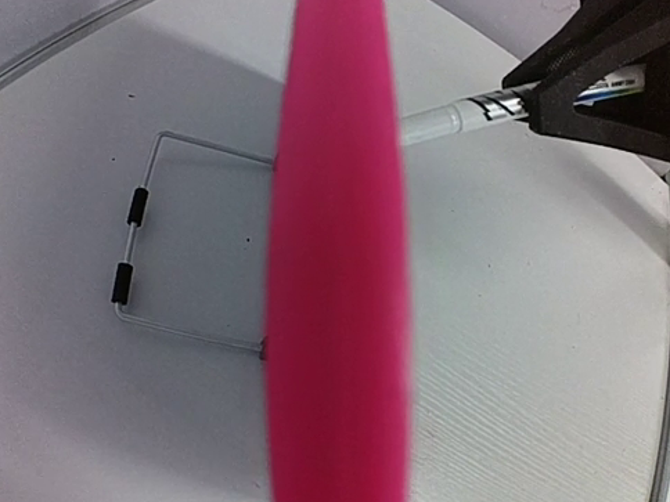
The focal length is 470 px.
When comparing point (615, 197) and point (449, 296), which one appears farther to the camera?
point (615, 197)

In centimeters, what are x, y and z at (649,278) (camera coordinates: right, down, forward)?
(38.3, 3.6, 48.6)

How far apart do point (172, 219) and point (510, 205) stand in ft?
1.06

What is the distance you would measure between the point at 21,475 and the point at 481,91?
1.952 feet

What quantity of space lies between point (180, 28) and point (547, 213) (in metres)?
0.43

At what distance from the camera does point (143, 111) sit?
36.9 centimetres

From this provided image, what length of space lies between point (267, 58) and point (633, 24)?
1.265 feet

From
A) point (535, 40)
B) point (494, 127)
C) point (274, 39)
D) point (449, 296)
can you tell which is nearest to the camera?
point (449, 296)

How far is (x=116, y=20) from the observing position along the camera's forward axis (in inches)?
16.38

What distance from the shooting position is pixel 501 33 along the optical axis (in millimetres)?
638

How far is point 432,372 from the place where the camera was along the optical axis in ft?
1.10

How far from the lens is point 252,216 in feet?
1.16

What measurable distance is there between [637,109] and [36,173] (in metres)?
0.38

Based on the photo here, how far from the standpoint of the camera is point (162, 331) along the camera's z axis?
289 millimetres

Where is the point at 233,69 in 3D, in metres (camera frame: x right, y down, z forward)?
(-0.099, -0.175, 0.426)

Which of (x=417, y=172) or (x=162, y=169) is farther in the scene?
(x=417, y=172)

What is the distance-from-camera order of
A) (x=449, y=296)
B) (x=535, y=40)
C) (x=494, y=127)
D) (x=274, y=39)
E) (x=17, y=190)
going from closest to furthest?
1. (x=17, y=190)
2. (x=449, y=296)
3. (x=274, y=39)
4. (x=494, y=127)
5. (x=535, y=40)

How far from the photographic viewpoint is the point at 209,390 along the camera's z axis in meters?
0.28

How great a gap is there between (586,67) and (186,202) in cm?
28.7

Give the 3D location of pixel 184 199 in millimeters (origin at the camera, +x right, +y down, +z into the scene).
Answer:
(-113, -38, 341)

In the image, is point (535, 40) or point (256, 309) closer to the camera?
point (256, 309)

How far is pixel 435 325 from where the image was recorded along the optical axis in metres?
0.36

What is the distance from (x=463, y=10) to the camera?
639mm
